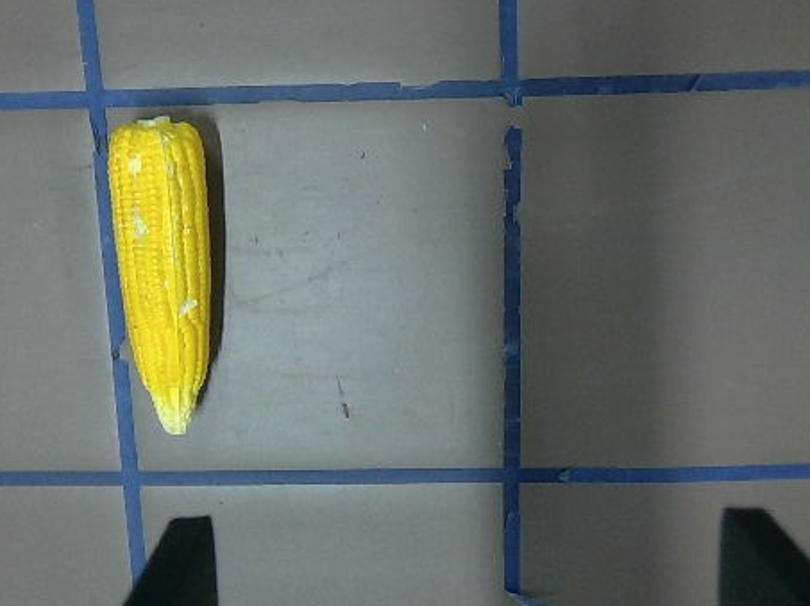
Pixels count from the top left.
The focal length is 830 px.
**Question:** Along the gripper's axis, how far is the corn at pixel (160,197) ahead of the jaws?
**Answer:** 289 mm

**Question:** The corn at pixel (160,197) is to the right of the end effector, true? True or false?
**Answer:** False

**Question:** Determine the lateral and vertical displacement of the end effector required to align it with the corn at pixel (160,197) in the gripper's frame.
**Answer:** 141 mm to the left / 45 mm up

